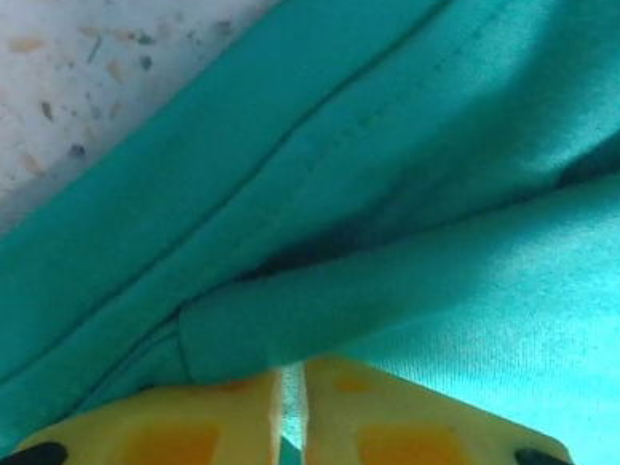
Is the cloth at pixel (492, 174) leftward or rightward of the gripper? Right
To aim straight at the cloth, how far up or down in the gripper frame should the gripper travel, in millimetres? Up: 35 mm
